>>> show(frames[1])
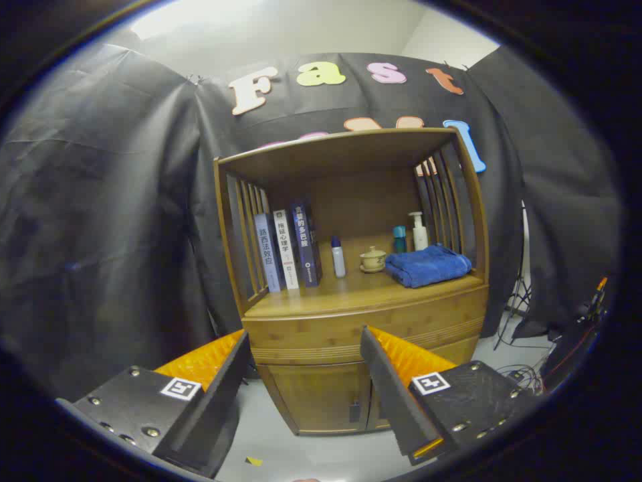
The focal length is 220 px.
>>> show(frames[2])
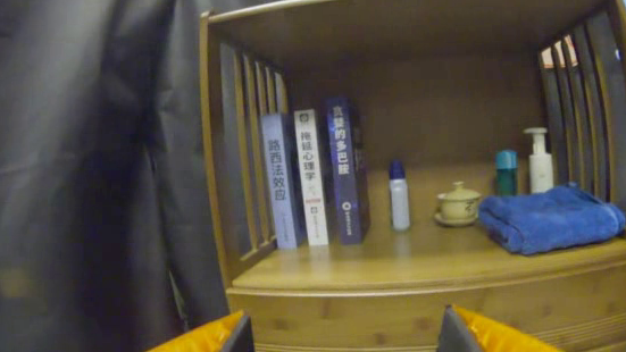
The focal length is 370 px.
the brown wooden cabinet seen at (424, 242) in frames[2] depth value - 0.55 m
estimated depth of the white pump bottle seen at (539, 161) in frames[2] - 0.58 m
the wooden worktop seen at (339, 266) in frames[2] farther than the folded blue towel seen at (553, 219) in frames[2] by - 0.09 m
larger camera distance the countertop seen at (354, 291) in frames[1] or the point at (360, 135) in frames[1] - the countertop seen at (354, 291) in frames[1]
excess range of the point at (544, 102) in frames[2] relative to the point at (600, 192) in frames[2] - 0.17 m
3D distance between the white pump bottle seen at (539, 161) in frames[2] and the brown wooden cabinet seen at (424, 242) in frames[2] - 0.28 m
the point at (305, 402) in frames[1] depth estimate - 0.41 m
